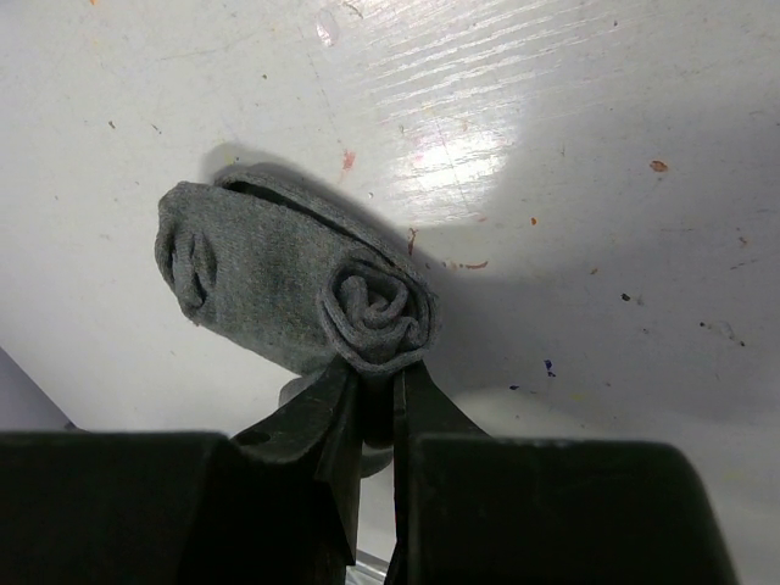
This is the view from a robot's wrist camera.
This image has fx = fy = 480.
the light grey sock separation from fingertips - 4.3 cm
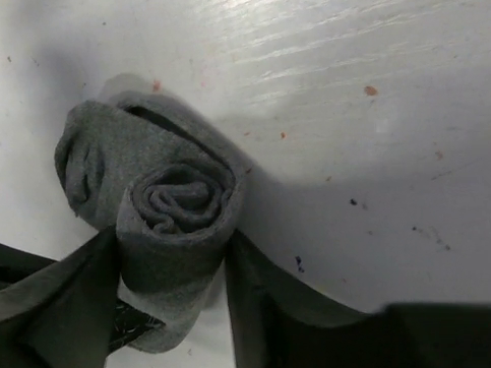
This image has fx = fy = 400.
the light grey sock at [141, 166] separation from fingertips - 2.9 cm
